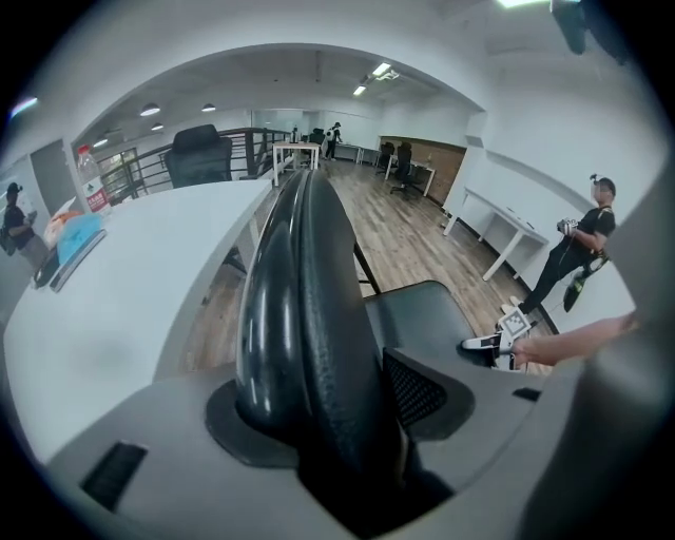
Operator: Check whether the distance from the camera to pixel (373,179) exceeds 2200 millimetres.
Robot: Yes
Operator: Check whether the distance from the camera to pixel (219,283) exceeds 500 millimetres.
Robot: Yes
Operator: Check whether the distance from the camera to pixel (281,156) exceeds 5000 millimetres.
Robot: No
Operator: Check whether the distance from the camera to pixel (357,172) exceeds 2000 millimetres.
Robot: Yes
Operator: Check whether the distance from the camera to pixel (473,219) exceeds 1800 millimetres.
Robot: Yes
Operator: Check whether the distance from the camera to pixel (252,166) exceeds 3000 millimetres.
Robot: No
